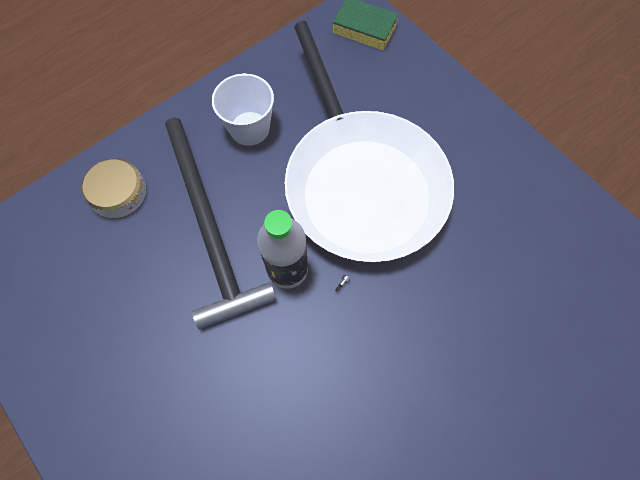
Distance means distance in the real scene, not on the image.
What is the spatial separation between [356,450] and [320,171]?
394 mm

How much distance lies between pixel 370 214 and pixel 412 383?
0.244 metres

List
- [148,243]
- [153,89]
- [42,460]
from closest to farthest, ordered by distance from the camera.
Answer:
[42,460], [148,243], [153,89]

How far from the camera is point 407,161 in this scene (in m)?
0.759

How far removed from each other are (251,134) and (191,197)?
0.422 feet

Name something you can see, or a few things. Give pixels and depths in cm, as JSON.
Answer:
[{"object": "pan", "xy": [366, 178], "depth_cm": 74.8}, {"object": "bottle", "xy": [283, 249], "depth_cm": 56.9}]

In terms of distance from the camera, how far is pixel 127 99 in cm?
153.9

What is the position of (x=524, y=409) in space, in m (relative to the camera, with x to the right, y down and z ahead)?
(0.262, 0.217, 0.632)

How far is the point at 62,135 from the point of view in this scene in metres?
1.492

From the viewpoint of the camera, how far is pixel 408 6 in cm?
167.5

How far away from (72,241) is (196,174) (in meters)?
0.203

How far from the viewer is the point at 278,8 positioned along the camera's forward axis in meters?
1.673

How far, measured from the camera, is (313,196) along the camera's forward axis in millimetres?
738

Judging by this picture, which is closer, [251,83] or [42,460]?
[42,460]

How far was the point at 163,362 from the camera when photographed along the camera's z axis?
0.654 metres

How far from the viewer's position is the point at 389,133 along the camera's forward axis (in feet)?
2.485

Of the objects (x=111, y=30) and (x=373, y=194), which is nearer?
(x=373, y=194)

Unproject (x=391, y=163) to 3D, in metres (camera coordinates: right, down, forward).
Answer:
(0.110, -0.117, 0.758)
